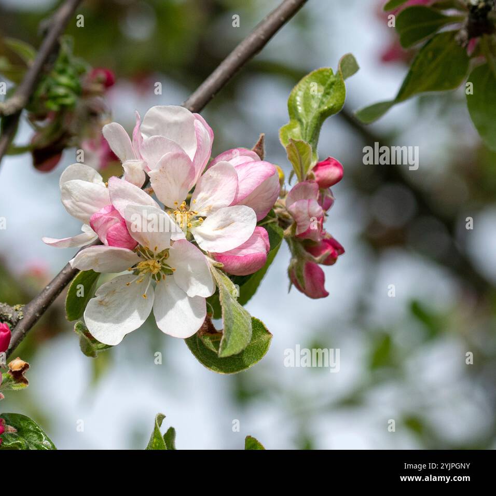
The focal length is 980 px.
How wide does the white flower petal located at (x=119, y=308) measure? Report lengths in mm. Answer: Around 19 mm
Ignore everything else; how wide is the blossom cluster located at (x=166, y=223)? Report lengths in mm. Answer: Around 78 mm
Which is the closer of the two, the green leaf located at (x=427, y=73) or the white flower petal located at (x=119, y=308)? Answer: The white flower petal
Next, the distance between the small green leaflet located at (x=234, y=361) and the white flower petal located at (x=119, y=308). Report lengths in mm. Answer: Around 42 mm
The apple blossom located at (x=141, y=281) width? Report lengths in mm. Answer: Around 41 mm
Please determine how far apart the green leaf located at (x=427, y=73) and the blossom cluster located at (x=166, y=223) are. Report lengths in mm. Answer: Around 190 mm
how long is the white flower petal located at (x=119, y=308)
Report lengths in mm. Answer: Around 27 mm
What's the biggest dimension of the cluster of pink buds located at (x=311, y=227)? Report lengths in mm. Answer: Around 47 mm
